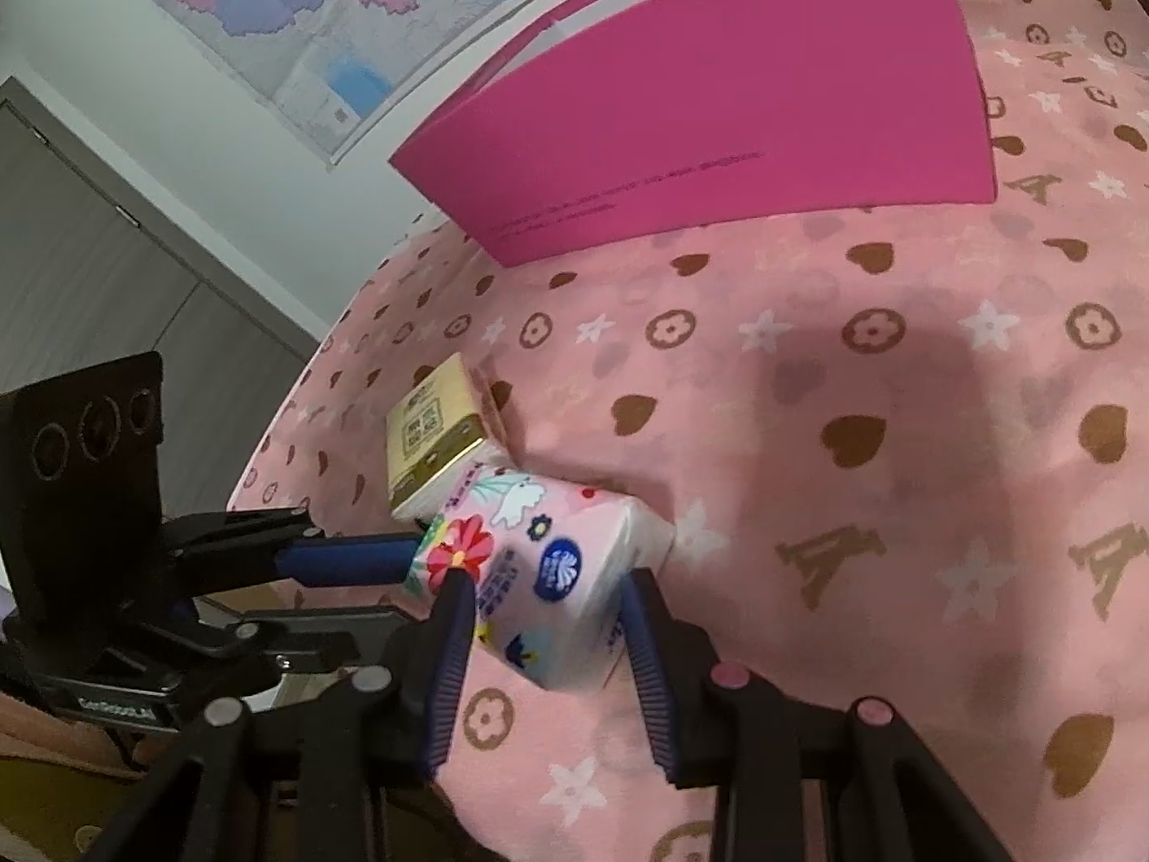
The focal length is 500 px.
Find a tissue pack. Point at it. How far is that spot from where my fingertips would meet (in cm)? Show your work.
Where the fingertips would meet: pixel (549, 596), depth: about 12.9 cm
Tissue pack: pixel (548, 551), depth: about 12.4 cm
Forward = object depth - fingertip depth = 12.4 - 12.9 = -0.5 cm
Right of the fingertips: about 0.0 cm
Down from the fingertips: about -1.3 cm
Total distance = sqrt(forward^2 + right^2 + down^2) = sqrt((-0.5)^2 + 0.0^2 + (-1.3)^2) = 1.4 cm
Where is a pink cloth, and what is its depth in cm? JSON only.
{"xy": [924, 444], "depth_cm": 10.1}
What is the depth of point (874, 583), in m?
0.094
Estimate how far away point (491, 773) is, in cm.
13.0
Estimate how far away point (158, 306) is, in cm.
104.6
